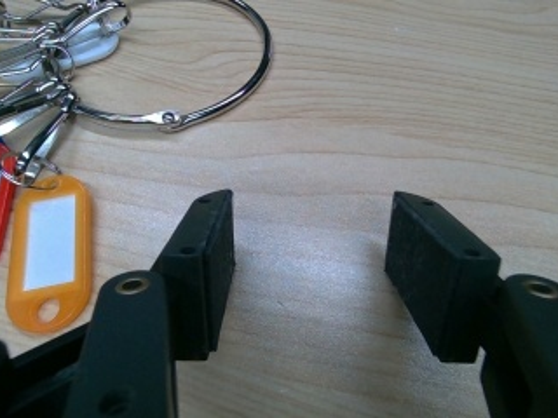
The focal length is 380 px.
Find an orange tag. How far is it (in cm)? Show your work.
Pixel: (47, 291)
Endpoints: (11, 254), (91, 254)
Apparent size = 91 - 11 = 80 px
Real size ≈ 2.2 cm
Depth = focal length · real size / apparent size = 380 · 2.2 / 80 = 10.5 cm
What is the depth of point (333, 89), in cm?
14.6
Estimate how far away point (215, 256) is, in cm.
7.5
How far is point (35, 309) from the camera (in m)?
0.101
